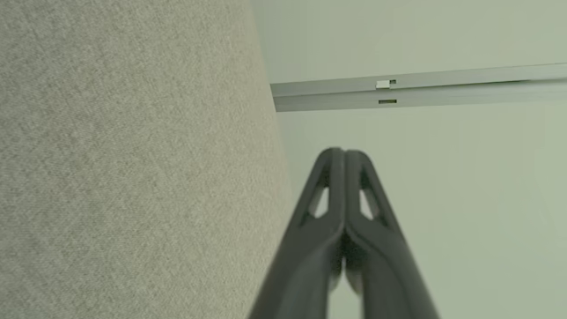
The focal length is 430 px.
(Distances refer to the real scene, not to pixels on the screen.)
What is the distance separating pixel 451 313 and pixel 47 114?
1174 millimetres

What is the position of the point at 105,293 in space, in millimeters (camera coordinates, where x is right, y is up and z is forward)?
(-78, -59, 200)

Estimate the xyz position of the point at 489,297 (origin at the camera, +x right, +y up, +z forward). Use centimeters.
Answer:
(52.8, -35.5, 107.5)

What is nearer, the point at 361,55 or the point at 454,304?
the point at 361,55

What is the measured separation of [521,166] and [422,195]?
0.674 feet

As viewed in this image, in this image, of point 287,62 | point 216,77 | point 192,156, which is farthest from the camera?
point 287,62

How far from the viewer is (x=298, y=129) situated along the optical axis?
0.84 metres

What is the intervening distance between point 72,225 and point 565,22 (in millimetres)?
739

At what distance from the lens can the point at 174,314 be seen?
0.25 metres

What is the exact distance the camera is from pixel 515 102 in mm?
734

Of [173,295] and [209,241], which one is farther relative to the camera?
[209,241]

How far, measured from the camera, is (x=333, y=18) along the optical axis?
0.69 metres

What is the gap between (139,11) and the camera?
22.2cm

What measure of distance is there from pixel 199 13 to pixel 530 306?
1159 mm

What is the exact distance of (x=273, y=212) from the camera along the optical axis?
42.4 cm

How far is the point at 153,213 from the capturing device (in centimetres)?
23.3

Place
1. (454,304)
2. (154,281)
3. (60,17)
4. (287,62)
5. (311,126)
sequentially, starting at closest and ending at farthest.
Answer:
1. (60,17)
2. (154,281)
3. (287,62)
4. (311,126)
5. (454,304)

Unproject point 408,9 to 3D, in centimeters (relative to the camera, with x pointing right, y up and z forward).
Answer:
(19.8, 24.1, 66.3)

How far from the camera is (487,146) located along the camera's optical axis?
31.49 inches

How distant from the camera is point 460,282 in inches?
41.39

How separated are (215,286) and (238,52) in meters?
0.18

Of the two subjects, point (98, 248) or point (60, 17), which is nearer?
point (60, 17)

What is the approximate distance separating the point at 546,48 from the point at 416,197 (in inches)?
15.29
